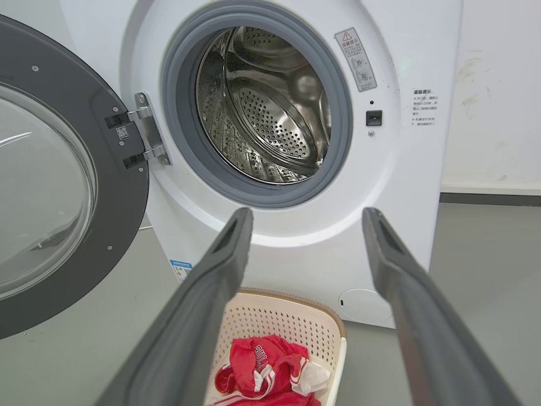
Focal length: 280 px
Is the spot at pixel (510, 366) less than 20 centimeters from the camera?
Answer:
nope
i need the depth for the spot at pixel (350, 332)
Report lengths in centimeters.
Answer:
Approximately 62.2 centimeters.
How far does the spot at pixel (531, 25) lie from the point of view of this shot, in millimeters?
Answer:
Roughly 632 millimeters.
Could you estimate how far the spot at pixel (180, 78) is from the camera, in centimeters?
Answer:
About 49.0 centimeters.
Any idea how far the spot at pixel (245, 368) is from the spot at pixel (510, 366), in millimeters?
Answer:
Estimated: 516 millimeters.
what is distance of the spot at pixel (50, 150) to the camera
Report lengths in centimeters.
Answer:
About 43.6 centimeters from the camera.
